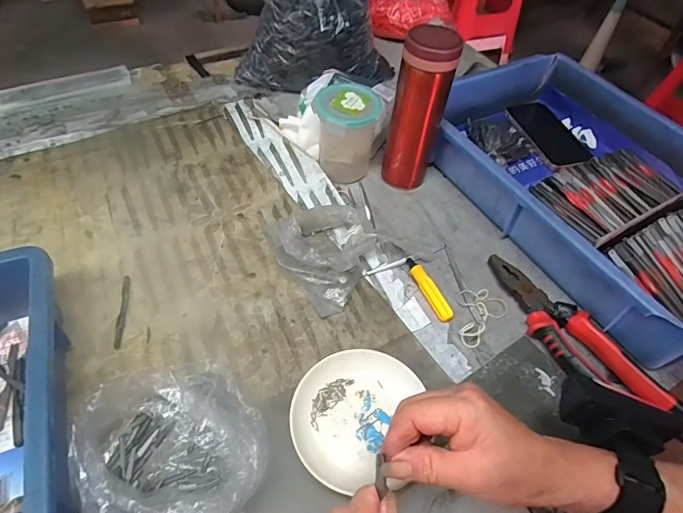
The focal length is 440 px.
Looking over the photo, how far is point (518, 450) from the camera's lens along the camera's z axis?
0.843 feet

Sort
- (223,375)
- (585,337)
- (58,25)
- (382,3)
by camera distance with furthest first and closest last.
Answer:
(58,25)
(382,3)
(585,337)
(223,375)

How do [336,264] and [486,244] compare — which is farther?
[486,244]

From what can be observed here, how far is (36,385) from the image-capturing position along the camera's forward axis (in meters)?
0.31

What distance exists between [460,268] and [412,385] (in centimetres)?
16.9

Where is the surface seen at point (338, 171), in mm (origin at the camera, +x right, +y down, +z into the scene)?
(-3, -114, 582)

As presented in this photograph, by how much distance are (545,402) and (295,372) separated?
22.4cm

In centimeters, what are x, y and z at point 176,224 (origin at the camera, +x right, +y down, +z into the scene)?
(-19.3, -3.8, 51.1)

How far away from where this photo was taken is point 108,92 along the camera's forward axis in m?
0.65

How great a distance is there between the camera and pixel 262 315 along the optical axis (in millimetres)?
444

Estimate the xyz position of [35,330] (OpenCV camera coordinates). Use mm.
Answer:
(-236, 57, 335)

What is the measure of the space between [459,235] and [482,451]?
317mm

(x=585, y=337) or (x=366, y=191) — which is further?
(x=366, y=191)

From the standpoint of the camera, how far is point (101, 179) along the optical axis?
54.8 cm

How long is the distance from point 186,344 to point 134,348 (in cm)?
4.8

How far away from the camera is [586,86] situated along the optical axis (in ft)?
2.17

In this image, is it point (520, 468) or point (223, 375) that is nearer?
point (520, 468)

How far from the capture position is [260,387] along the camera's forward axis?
0.40 meters

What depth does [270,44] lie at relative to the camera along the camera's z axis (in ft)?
2.09

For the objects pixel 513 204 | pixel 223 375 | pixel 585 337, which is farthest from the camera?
pixel 513 204

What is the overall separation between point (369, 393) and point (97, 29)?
2.32 meters

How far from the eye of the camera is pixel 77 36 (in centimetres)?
212.1

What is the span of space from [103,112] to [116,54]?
72.04 inches
